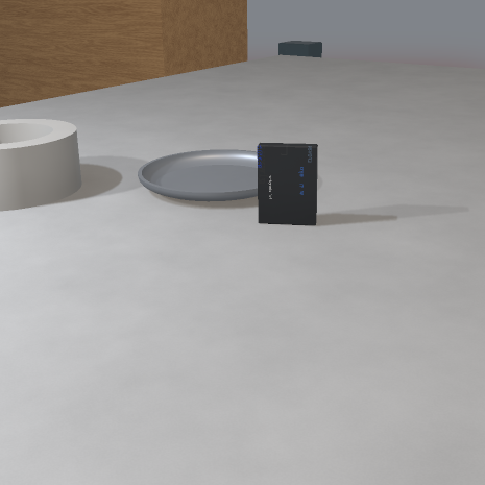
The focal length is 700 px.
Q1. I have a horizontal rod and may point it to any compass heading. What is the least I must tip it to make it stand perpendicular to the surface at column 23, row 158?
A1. ~0°

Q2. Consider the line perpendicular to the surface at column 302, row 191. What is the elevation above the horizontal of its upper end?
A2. ~0°

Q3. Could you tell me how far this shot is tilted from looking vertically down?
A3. ~68°

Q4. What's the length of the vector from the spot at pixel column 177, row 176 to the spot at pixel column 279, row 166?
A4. ~145 millimetres

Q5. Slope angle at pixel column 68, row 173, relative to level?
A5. ~90°

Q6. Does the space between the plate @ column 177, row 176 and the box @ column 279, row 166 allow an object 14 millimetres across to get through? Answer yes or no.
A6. yes

